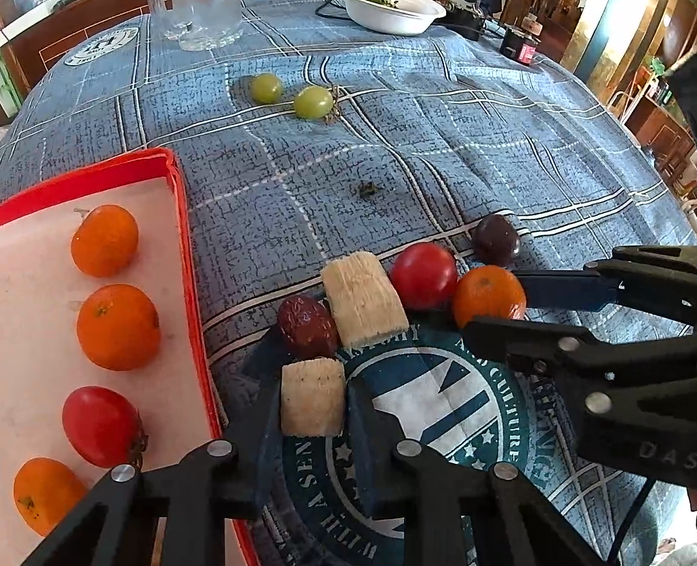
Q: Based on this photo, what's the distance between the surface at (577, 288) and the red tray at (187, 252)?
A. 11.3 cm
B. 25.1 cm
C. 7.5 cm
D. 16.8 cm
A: D.
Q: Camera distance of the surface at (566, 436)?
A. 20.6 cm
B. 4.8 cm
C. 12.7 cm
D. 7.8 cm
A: C.
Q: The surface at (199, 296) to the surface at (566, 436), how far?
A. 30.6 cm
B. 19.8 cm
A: B.
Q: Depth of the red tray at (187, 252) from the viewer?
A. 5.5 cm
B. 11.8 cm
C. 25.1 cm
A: B.
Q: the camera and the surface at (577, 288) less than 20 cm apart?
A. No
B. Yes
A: B.
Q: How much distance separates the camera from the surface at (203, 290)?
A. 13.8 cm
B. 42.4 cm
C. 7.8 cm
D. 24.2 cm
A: A.
